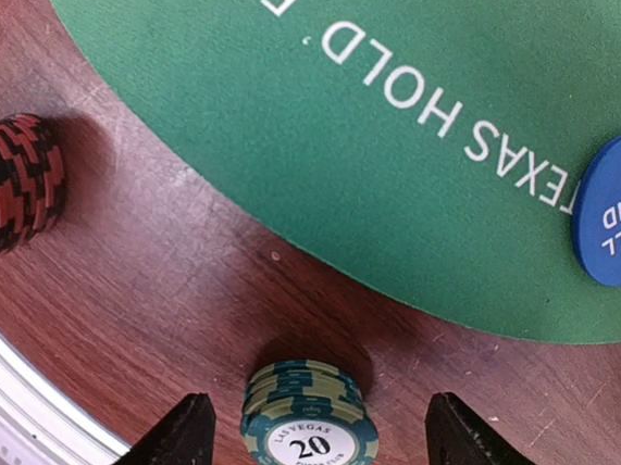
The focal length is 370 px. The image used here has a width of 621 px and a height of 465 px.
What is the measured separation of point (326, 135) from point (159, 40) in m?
0.050

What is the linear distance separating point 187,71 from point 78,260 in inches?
2.75

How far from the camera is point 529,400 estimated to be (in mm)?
113

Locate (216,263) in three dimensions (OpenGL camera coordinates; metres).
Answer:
(-0.026, -0.009, -0.101)

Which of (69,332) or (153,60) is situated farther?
(69,332)

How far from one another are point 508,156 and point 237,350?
0.096m

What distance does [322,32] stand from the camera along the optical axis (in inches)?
3.08

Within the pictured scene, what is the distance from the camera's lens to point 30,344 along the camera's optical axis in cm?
11.9

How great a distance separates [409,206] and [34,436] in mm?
215

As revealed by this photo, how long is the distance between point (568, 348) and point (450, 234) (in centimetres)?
7.0

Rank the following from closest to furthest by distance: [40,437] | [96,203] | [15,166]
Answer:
[15,166], [96,203], [40,437]

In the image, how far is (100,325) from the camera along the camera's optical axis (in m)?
0.111

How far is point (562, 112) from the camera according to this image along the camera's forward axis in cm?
8.0

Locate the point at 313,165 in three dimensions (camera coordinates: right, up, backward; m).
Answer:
(0.001, 0.016, -0.088)

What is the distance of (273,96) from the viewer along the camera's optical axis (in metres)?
0.084

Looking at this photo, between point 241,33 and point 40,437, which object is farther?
point 40,437

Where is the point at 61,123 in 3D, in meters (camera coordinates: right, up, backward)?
(-0.075, 0.032, -0.090)

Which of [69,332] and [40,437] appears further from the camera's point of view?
[40,437]

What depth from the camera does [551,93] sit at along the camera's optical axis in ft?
0.258

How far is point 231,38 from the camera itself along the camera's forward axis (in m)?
0.080

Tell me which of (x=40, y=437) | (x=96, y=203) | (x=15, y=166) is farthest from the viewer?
(x=40, y=437)

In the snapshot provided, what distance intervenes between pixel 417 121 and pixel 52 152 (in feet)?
0.335

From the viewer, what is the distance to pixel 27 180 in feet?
0.255
